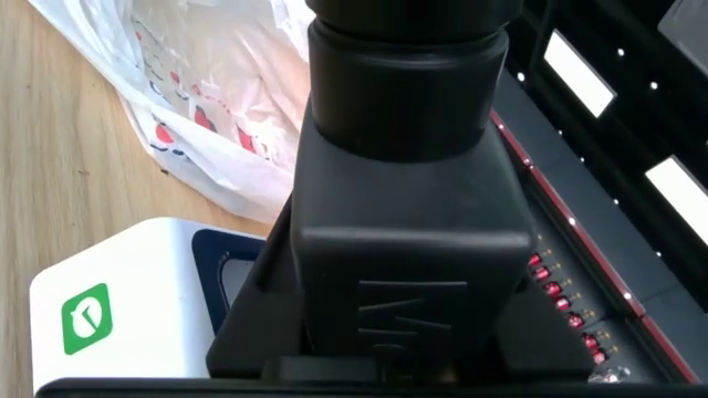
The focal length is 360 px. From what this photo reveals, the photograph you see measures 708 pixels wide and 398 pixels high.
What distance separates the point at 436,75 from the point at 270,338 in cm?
5.6

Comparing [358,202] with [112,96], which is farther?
[112,96]

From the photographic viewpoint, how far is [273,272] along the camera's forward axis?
83 millimetres

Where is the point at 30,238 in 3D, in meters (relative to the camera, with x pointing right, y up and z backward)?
(-0.124, -0.016, -0.139)

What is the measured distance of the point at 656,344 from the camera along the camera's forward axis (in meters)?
1.76

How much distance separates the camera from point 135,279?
0.356 feet

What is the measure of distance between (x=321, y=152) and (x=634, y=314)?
92.78 inches

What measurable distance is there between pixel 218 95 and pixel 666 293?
2.55 metres

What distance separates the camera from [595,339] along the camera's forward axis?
1.85 m

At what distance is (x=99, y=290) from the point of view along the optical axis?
11.1 centimetres

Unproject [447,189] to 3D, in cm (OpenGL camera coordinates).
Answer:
(1.6, 0.1, -5.8)

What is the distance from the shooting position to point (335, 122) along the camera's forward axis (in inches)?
2.43

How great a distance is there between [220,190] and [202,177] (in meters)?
0.02

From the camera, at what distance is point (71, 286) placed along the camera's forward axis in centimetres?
11.4

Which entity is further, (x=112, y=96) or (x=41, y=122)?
(x=112, y=96)

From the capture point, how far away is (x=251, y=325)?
0.07m

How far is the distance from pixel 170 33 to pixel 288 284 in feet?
1.26

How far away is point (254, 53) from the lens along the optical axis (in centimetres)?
44.8

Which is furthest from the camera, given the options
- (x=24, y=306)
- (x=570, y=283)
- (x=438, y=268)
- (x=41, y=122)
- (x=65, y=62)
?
(x=570, y=283)

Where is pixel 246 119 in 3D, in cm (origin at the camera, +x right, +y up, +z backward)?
(-12.9, 9.6, -44.6)

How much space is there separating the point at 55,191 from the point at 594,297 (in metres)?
2.37

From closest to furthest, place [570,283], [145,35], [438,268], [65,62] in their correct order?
1. [438,268]
2. [65,62]
3. [145,35]
4. [570,283]

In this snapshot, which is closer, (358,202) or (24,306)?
(358,202)
